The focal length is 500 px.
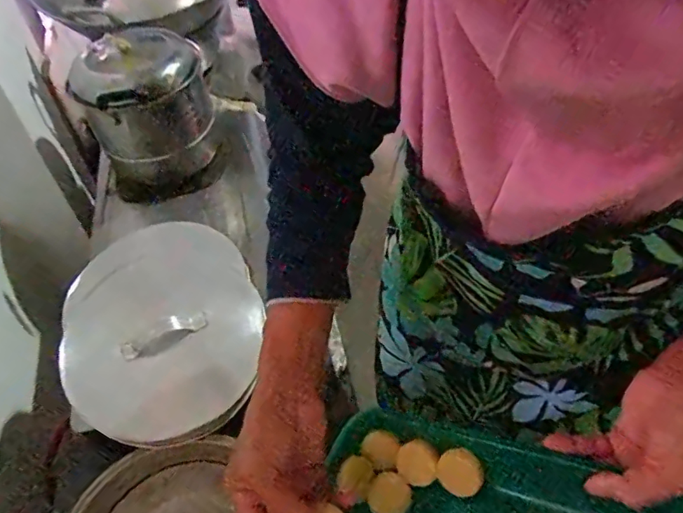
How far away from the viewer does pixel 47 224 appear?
1121 millimetres

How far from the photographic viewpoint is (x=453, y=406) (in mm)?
686

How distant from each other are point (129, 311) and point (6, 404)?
71.1cm

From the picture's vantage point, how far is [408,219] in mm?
543

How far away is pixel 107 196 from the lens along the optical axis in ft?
3.109

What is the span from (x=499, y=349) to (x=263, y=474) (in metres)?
0.312

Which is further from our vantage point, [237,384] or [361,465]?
[237,384]

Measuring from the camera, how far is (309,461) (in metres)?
0.385

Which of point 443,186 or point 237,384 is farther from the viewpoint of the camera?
point 237,384

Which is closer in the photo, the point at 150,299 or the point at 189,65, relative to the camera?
the point at 150,299

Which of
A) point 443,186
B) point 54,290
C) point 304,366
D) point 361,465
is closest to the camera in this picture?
point 443,186

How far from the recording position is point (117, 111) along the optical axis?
79.1cm

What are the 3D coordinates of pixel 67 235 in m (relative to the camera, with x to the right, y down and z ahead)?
(-0.645, -0.047, 1.179)

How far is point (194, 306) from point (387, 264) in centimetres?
25.6

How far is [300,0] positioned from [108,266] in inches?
22.27

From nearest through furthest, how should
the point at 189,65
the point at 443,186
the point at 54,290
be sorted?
the point at 443,186 < the point at 189,65 < the point at 54,290

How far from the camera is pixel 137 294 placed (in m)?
0.656

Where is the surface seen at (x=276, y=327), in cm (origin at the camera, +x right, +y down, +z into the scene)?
(-5.4, 5.9, 41.0)

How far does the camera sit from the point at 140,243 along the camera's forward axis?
73.3cm

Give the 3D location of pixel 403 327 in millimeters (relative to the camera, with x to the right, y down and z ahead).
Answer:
(77, 91, 631)

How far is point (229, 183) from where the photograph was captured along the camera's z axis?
955 mm

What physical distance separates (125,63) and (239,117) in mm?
336

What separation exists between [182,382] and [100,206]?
1.579ft
